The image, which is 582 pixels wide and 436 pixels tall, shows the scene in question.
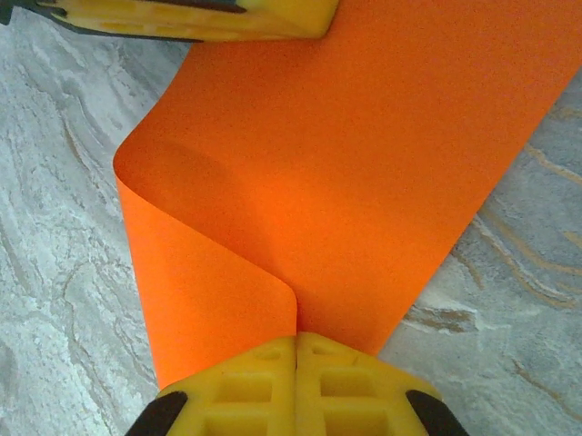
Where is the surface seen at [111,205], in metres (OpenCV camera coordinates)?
(-0.066, -0.005, 0.128)

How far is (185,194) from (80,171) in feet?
0.180

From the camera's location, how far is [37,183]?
0.144 metres

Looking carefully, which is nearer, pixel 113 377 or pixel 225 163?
pixel 225 163

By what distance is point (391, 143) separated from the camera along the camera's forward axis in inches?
3.48

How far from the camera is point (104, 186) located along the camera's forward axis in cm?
13.0

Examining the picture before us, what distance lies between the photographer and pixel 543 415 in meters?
0.079

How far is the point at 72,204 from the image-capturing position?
13.6 cm

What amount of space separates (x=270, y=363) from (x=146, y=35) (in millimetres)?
91

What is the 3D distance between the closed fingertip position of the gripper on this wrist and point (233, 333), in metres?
0.021

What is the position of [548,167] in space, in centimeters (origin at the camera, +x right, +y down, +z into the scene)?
(5.7, -1.1, 7.9)

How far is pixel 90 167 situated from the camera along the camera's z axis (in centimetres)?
13.2

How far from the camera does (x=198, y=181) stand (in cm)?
10.9

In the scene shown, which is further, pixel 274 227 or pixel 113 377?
pixel 113 377

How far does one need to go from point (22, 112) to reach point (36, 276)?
2.72 inches

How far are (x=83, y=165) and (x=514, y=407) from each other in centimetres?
15.5

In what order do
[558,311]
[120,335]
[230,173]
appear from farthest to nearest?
[120,335]
[230,173]
[558,311]

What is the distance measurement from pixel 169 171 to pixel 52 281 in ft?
0.248

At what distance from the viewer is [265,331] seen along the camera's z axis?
3.90 inches

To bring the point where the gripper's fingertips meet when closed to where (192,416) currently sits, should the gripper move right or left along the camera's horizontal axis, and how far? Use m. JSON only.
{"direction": "left", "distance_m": 0.017}

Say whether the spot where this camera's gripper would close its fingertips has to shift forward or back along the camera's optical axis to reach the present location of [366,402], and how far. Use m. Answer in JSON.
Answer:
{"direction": "back", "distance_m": 0.034}

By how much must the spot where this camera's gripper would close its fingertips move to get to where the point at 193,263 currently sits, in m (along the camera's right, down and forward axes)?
(-0.031, -0.022, 0.014)

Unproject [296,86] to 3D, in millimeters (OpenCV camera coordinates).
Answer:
(1, -36, 98)

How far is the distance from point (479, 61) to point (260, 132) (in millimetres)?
57

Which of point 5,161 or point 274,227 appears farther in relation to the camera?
point 5,161

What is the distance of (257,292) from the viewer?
0.100m

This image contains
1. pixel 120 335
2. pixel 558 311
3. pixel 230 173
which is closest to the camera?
pixel 558 311
